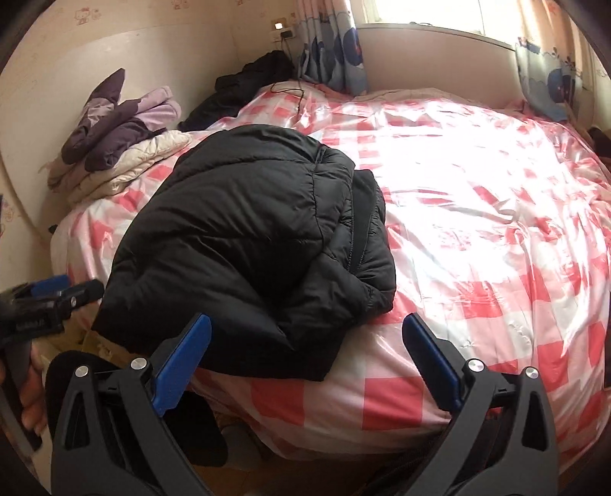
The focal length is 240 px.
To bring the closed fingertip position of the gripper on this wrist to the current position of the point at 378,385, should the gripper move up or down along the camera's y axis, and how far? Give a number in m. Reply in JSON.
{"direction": "down", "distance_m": 0.078}

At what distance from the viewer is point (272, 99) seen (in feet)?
2.361

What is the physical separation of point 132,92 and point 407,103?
3.371 feet

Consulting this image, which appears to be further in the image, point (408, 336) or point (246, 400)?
point (246, 400)

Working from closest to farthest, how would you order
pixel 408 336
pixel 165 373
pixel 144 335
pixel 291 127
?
1. pixel 165 373
2. pixel 408 336
3. pixel 144 335
4. pixel 291 127

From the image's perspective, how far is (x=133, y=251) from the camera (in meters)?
0.152

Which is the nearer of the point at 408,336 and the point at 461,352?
the point at 408,336

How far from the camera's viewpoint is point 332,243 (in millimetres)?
190

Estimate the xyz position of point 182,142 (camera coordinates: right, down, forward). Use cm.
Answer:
(-26.0, -22.8, 41.3)

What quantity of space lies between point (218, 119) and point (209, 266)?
0.717m

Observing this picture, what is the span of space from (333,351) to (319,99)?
84.1 cm

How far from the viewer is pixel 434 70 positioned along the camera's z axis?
0.717 metres

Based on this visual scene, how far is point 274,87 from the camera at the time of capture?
2.473 ft

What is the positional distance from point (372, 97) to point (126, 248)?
1.013 meters

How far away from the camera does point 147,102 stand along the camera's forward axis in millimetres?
330

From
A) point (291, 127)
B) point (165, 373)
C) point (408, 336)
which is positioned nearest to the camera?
point (165, 373)

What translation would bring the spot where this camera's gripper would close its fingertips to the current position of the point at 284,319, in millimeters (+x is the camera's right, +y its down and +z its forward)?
(-14, 10, 23)

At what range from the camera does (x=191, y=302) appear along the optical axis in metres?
0.136

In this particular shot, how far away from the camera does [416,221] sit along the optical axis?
0.300m

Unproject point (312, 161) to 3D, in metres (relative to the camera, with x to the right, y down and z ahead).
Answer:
(0.009, -0.095, 0.241)

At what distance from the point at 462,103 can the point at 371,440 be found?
109.6cm

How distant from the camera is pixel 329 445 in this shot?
0.161 m

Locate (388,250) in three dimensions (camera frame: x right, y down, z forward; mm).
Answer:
(84, 1, 222)

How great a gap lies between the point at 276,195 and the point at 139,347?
165 millimetres

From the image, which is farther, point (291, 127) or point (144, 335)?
point (291, 127)

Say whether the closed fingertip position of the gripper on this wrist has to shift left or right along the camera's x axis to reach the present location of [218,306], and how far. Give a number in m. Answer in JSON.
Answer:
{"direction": "left", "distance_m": 0.055}

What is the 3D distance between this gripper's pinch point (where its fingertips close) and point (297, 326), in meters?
0.024
